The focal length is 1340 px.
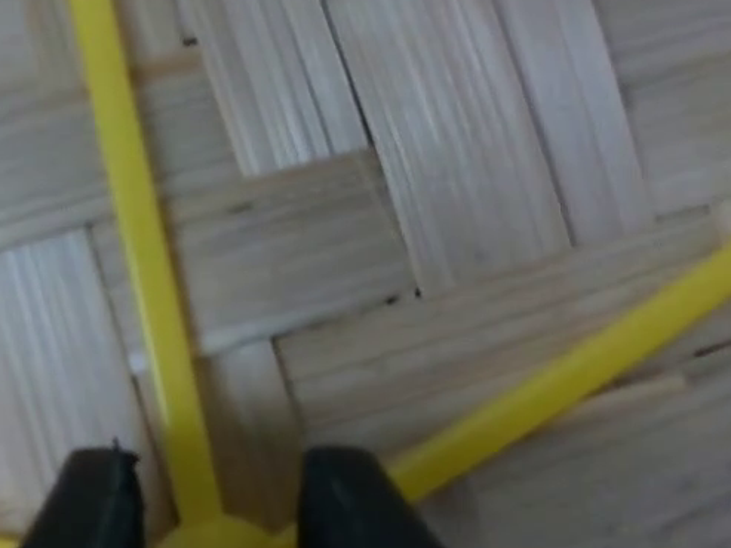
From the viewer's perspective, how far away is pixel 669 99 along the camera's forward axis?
0.417ft

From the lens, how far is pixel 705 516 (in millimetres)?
127

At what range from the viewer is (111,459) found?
11.3 cm

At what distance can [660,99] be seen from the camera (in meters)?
0.127

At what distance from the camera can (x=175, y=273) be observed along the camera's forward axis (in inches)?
5.22

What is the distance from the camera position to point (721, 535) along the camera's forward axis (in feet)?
0.416
